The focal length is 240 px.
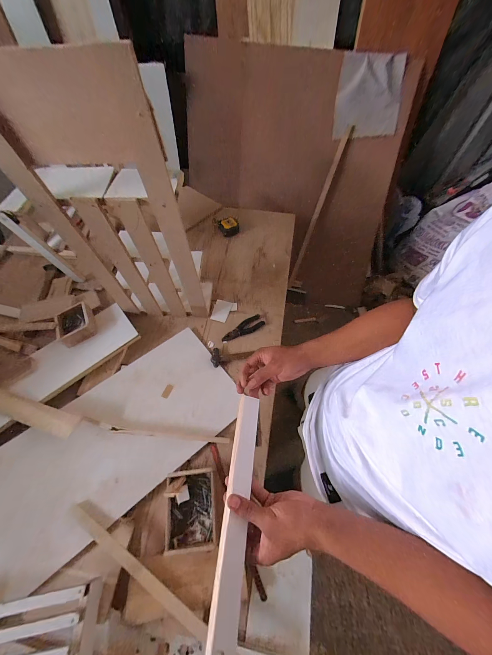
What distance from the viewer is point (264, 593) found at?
479mm

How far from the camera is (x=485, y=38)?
1.08 m

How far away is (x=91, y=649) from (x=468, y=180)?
7.973 ft

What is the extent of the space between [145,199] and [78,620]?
0.74m

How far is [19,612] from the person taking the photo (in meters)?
0.40

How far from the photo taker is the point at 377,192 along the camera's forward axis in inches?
61.38

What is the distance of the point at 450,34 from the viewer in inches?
40.55

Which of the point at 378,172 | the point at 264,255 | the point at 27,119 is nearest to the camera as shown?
the point at 27,119

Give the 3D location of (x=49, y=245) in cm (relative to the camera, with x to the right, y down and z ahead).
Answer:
(-61.9, -25.8, 75.4)

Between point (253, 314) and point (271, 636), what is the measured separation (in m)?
0.72

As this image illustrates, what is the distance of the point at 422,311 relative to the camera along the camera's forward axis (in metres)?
0.30

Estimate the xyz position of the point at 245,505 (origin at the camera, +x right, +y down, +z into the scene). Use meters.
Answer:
(-0.001, 0.245, 0.328)

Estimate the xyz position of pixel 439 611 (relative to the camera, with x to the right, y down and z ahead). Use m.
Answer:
(0.213, 0.313, 0.263)

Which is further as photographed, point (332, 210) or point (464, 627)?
point (332, 210)

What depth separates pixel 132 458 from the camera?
581mm

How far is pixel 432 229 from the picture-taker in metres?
1.46

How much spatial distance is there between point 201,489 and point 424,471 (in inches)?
18.36

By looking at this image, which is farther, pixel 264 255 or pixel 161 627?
pixel 264 255

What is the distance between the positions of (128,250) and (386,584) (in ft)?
2.36

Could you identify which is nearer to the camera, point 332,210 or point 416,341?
point 416,341

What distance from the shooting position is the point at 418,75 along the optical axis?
1.10 metres

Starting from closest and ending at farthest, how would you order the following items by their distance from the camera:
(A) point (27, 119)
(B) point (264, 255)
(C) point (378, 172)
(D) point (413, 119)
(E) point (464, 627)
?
(E) point (464, 627) < (A) point (27, 119) < (B) point (264, 255) < (D) point (413, 119) < (C) point (378, 172)

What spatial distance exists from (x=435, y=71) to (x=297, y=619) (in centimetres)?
204.6
